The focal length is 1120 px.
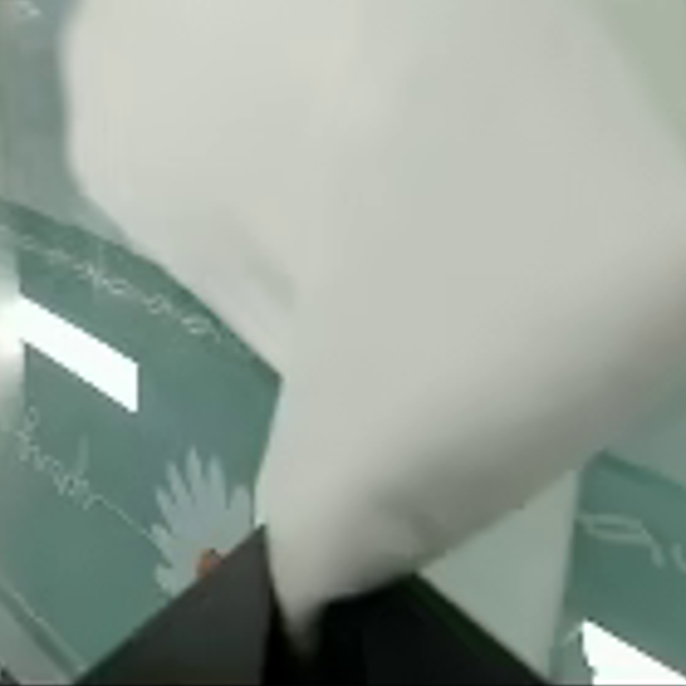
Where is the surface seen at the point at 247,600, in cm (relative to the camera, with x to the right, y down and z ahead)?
(-1.4, 3.6, 15.9)

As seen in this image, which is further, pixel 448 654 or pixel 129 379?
pixel 129 379

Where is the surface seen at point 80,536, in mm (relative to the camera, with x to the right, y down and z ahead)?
(-142, 105, 605)

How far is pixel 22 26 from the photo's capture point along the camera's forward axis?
1.777 feet

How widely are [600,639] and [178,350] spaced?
23.2 centimetres

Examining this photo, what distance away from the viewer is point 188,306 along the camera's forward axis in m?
0.457

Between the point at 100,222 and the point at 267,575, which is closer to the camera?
the point at 267,575

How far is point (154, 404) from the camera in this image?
19.71 inches

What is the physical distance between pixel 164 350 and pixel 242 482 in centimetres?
7.4

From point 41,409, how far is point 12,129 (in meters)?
0.154

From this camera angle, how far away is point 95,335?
54.0 centimetres

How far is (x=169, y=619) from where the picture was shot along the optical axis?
14.8 cm

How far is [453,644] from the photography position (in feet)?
0.470

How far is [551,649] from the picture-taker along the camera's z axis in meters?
0.313

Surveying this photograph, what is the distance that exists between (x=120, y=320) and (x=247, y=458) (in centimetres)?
11.3

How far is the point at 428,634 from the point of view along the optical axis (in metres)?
0.147

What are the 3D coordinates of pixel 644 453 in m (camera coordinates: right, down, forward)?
(0.072, 0.027, 0.274)

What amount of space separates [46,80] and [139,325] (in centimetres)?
13.3

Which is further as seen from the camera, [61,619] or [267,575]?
[61,619]

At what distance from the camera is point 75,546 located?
0.614 m

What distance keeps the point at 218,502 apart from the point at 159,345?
73 mm
